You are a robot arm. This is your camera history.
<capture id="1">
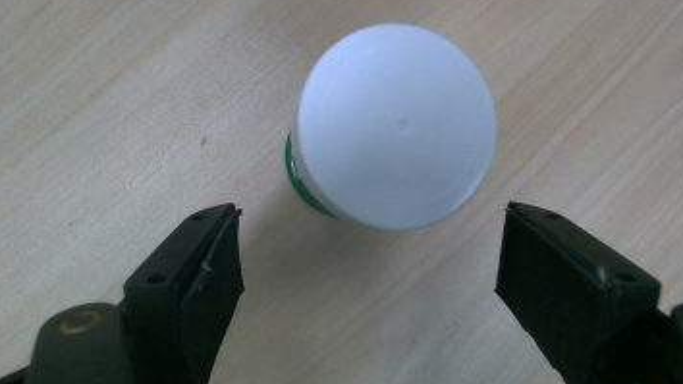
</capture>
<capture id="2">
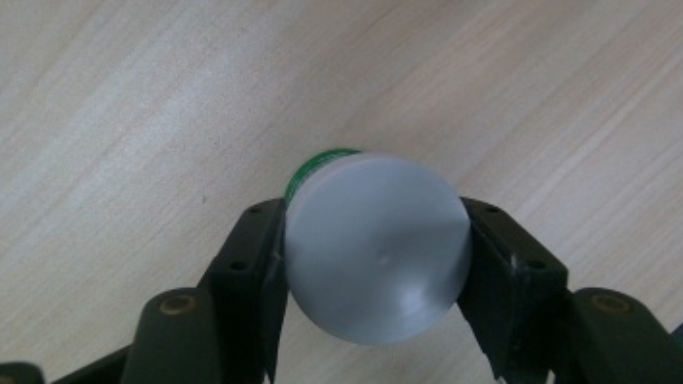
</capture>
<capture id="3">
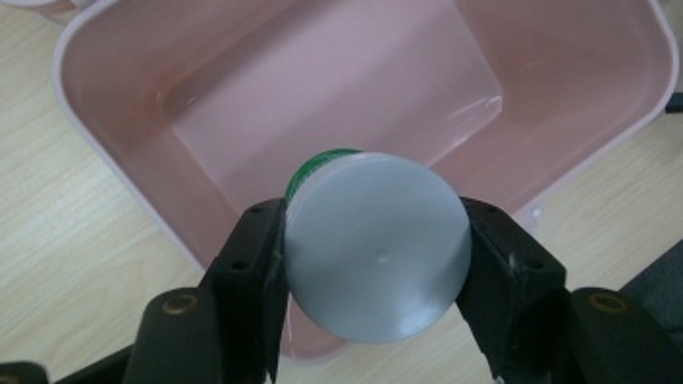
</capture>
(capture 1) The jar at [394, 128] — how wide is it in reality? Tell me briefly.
The physical width of the jar at [394, 128] comes out to 4.0 cm.
